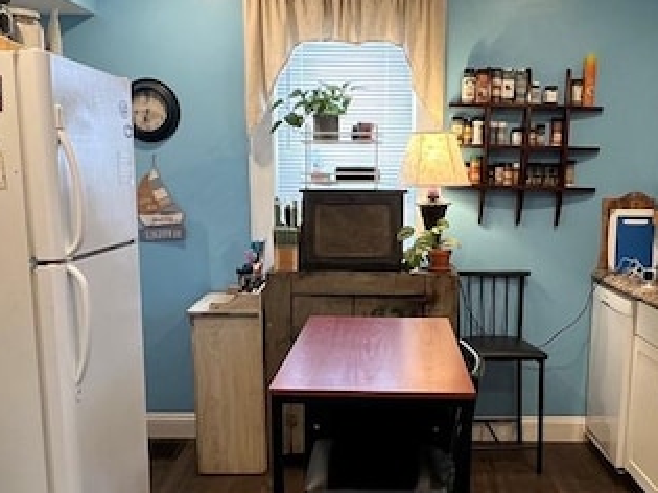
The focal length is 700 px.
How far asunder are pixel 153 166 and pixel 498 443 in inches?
94.4

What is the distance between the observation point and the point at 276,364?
338 centimetres

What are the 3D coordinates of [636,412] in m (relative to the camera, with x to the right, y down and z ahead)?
(1.40, 0.76, 3.07)

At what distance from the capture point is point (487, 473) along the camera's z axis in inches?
133

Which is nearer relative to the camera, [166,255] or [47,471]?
[47,471]

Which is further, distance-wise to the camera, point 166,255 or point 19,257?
point 166,255

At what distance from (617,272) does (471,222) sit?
0.80 metres

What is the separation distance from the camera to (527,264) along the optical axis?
3774 mm

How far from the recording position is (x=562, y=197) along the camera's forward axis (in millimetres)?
3741

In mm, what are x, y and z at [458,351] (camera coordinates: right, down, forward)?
(398, 325, 2099)

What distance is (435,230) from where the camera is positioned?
3.43 metres

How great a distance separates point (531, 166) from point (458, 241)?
0.54m

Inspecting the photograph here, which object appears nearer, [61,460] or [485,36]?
[61,460]

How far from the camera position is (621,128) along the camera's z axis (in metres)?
3.70

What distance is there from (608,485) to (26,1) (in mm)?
3577

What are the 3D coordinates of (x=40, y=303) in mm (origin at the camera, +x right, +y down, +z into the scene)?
(-828, 172, 2055)

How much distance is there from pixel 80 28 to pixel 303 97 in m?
1.20

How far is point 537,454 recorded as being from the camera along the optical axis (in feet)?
11.3

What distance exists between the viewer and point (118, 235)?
8.25 ft

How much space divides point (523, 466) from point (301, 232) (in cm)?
164

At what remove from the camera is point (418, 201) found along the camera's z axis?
3.72 m
